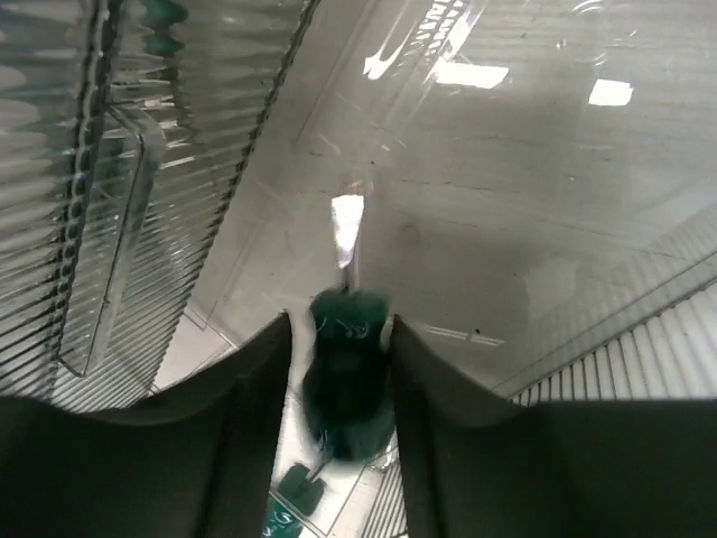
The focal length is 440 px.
<question>Please compute the straight-line distance between the point at x=548, y=325 and the held screwdriver seen at x=345, y=382.</question>
<answer>8.5 centimetres</answer>
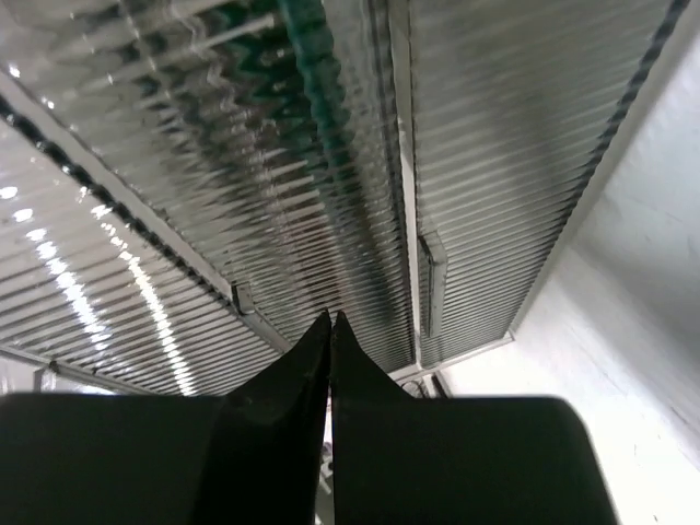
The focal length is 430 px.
<question>Please compute the straight-line distance between the point at x=582, y=245 and the point at x=508, y=498.</question>
<answer>13.6 centimetres</answer>
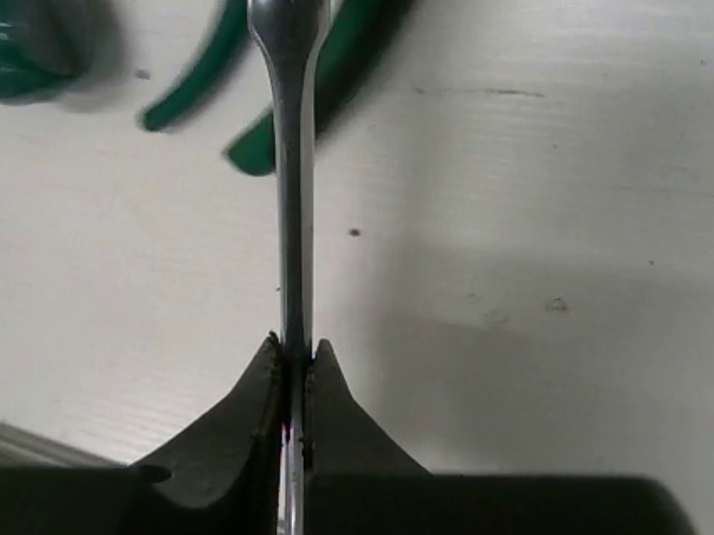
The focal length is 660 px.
<question>Please compute the straight-line distance between the point at x=579, y=87 and the silver metal wrench seen at x=294, y=124.</question>
<answer>6.4 centimetres</answer>
